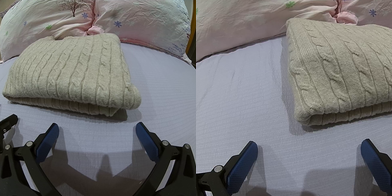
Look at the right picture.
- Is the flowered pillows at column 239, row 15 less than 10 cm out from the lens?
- Nope
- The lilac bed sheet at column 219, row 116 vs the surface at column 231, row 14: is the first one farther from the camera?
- Nope
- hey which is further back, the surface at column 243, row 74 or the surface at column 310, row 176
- The surface at column 243, row 74
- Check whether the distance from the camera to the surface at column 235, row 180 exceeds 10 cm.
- Nope
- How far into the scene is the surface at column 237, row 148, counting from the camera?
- About 11.7 cm
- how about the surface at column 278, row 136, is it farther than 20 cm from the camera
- Nope
